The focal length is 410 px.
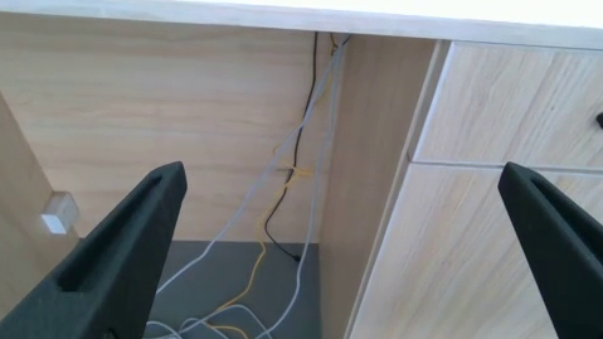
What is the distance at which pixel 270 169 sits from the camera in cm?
110.5

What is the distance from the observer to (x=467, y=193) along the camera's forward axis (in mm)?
450

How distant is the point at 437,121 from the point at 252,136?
0.70 m

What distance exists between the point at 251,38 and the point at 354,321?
22.59 inches

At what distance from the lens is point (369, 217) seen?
0.56m

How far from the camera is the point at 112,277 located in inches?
3.41

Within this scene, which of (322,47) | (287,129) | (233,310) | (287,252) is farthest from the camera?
(287,252)

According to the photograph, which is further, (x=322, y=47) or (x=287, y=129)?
(x=287, y=129)

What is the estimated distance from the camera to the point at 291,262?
1.27 metres

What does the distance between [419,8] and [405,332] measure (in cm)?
54.0

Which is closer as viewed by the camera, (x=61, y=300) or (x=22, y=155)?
(x=61, y=300)

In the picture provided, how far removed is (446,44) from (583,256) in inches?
10.70

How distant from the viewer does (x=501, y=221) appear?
0.48 m

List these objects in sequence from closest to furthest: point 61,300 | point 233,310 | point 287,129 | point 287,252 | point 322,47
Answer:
1. point 61,300
2. point 322,47
3. point 287,129
4. point 233,310
5. point 287,252

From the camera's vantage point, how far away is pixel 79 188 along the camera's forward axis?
117.5 centimetres

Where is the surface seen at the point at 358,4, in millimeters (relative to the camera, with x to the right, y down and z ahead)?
(43, -124, 326)

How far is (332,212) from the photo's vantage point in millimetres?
956

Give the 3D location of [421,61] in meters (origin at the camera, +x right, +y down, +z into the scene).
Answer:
(0.105, -0.093, 0.371)

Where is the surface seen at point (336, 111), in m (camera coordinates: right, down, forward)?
(0.080, -0.127, 0.948)

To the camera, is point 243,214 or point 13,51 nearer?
point 13,51

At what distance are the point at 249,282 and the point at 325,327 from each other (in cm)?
30.2

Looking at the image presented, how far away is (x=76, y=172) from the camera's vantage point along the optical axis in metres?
1.13

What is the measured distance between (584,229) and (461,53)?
0.866ft
